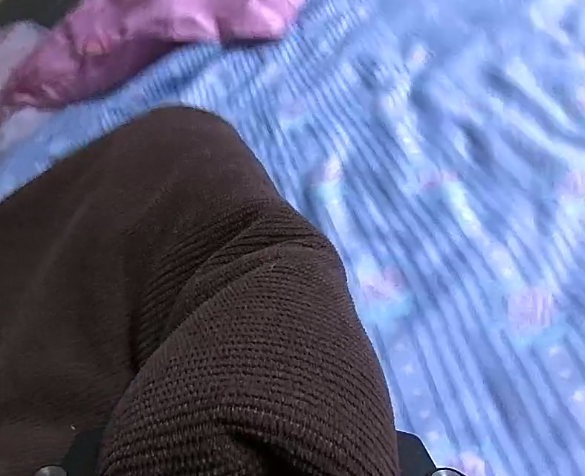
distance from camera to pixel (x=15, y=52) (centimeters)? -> about 93 centimeters
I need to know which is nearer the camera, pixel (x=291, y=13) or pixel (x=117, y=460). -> pixel (x=117, y=460)
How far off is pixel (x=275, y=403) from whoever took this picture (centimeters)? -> about 7 centimeters
